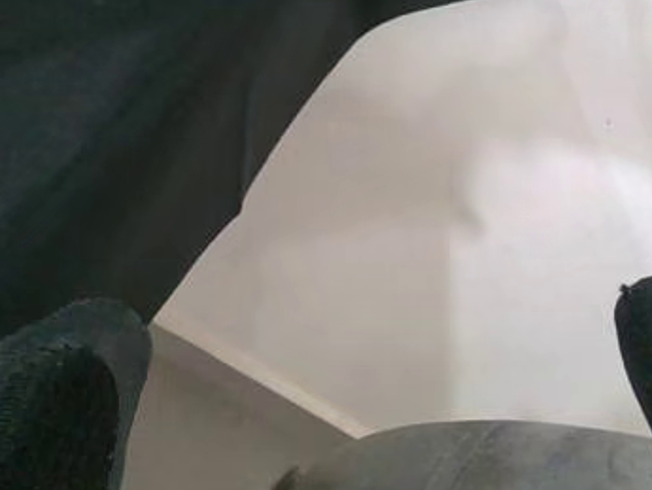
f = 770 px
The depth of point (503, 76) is 47.9 centimeters.
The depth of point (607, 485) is 29.5 centimeters.
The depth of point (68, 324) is 8.8 centimeters.
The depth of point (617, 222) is 52.1 centimeters.
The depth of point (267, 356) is 90.1 centimeters.
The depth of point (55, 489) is 7.3 centimeters.
